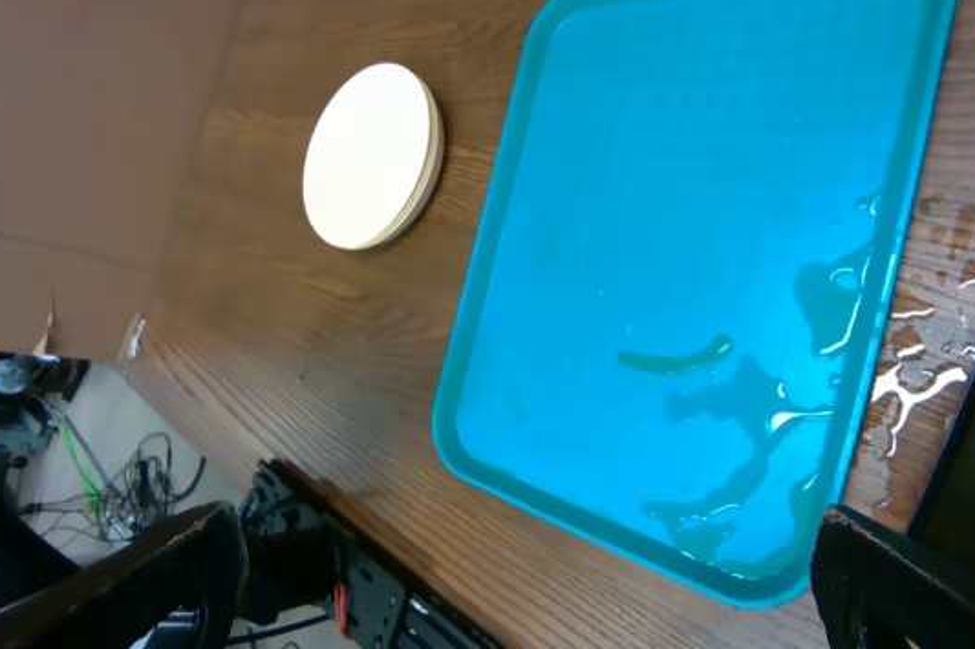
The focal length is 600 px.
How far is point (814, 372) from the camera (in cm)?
34.6
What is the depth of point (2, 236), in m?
0.753
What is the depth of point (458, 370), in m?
0.495
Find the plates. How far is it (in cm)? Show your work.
Location: (374, 156)
Opposite edges: (331, 243), (416, 73)
Size in pixels = √((416 - 331)² + (243 - 73)²) = 190 px
Physical size ≈ 18.5 cm
Distance from the camera = focal length × physical size / size in pixels = 600 × 18.5 / 190 = 58.4 cm
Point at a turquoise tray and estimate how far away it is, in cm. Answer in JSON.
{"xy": [697, 284], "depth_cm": 39.6}
